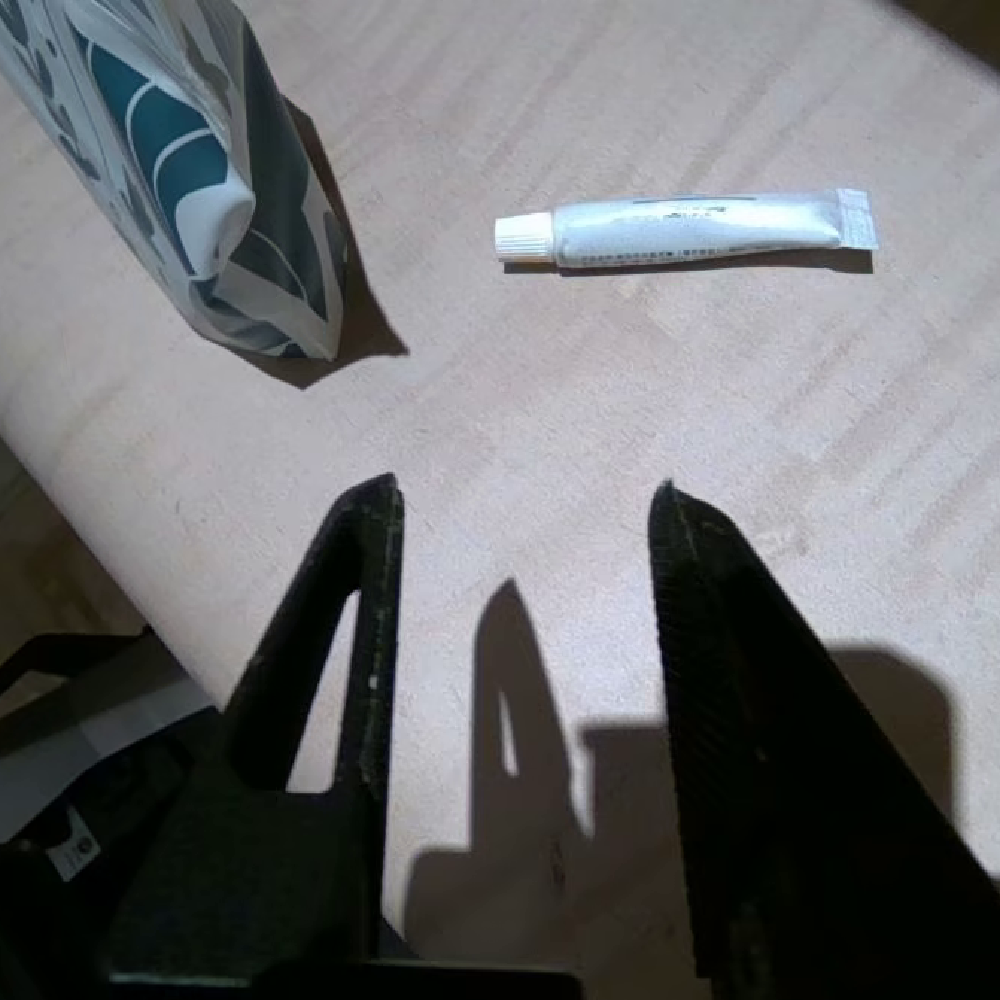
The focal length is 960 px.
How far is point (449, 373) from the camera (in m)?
0.210
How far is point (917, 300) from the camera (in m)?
0.189
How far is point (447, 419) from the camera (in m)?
0.208
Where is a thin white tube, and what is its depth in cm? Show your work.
Pixel: (681, 230)
Edge pixels: (493, 242), (874, 219)
Apparent size = √((874 − 493)² + (242 − 219)²) = 382 px
Real size ≈ 7.6 cm
Depth = focal length × real size / apparent size = 960 × 7.6 / 382 = 19.1 cm
